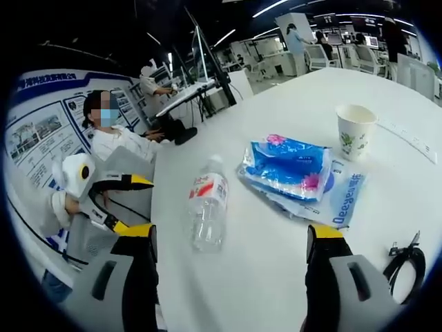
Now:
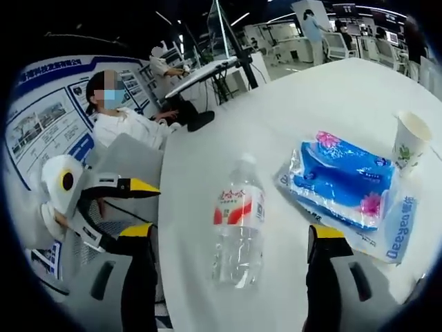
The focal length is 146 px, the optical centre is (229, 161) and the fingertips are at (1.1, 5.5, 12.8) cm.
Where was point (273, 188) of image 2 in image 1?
[235, 179]
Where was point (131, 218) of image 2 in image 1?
[129, 211]
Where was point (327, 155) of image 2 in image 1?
[274, 150]
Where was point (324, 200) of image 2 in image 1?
[269, 181]
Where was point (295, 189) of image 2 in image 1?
[249, 177]
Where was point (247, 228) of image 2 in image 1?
[210, 198]
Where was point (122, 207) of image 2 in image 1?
[122, 202]
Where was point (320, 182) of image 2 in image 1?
[267, 169]
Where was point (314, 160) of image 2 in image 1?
[260, 153]
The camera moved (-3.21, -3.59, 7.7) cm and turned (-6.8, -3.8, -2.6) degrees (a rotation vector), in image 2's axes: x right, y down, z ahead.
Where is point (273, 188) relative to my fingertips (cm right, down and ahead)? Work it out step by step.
Match in image 1: (235, 179)
Lens distortion: small
Without the rotation = (235, 179) rotated by (6.8, 3.8, 2.6) degrees = (244, 162)
Shift in x = 244 - 273 = -29 px
Pixels from centre = 244 - 229 = 15 px
Depth = (focal length * move right - pixels from centre * move ahead) / shift = (146 * (-3.21) - 15 * 7.7) / (-29) = (-468.66 - 115.5) / (-29) = -584.16 / (-29) = 20.1 cm
Right of the camera: about 6.5 cm
Down from the camera: about 3.9 cm
Offset = (right, down, depth) - fingertips = (6.5, 3.9, 20.1) - (1.1, 5.5, 12.8) = (5.4, -1.6, 7.3) cm
Between the fingers? no
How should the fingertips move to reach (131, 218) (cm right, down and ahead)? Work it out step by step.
Match in image 1: (129, 211)
Lens distortion: large, but it has little effect on this depth
Without the rotation = (129, 211) rotated by (6.8, 3.8, 2.6) degrees = (144, 187)
Shift in y = 187 - 218 = -31 px
Pixels from centre = 187 - 161 = 26 px
Depth = (focal length * move down - pixels from centre * move ahead) / shift = (146 * (-3.59) - 26 * 7.7) / (-31) = (-524.14 - 200.2) / (-31) = -724.34 / (-31) = 23.4 cm
Right of the camera: about -20.1 cm
Down from the camera: about 11.7 cm
Offset = (right, down, depth) - fingertips = (-20.1, 11.7, 23.4) - (1.1, 5.5, 12.8) = (-21.2, 6.2, 10.6) cm
Between the fingers? no
